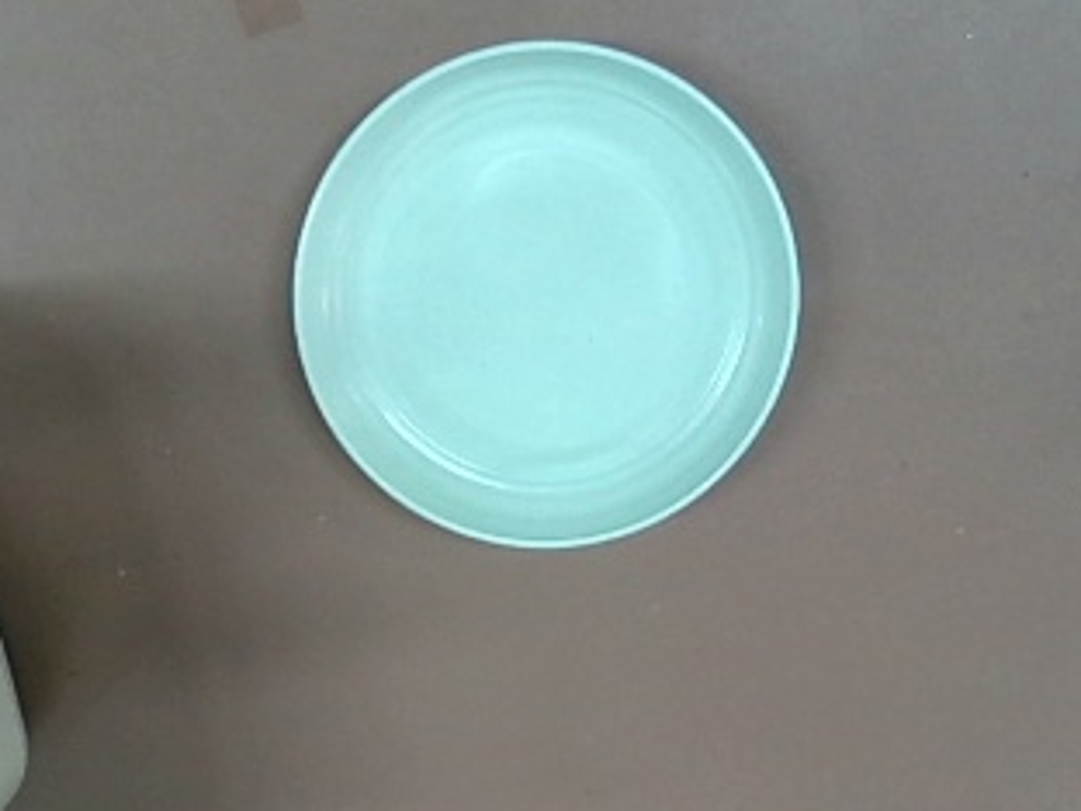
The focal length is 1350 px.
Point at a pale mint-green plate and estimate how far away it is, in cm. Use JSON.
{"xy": [549, 258], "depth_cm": 54.0}
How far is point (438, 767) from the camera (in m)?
0.62
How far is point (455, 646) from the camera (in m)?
0.60
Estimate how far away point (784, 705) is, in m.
0.61
